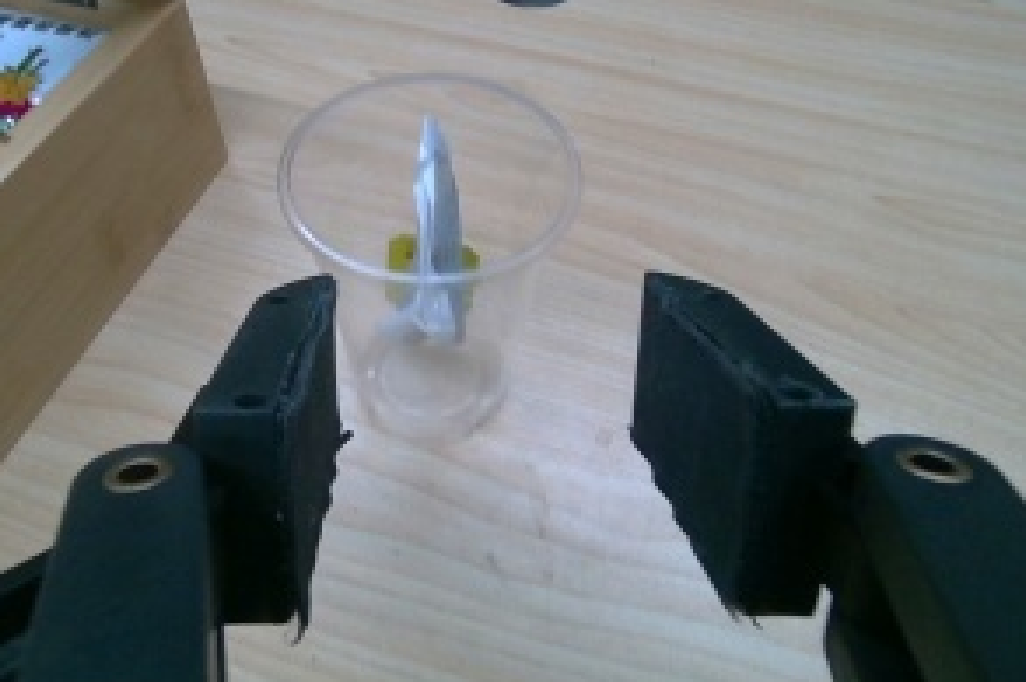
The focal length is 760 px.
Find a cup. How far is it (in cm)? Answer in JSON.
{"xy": [428, 368], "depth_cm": 20.1}
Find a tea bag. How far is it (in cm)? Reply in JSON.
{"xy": [435, 225], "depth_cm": 18.2}
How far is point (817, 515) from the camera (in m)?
0.073
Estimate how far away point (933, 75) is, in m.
0.349
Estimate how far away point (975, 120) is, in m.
0.330
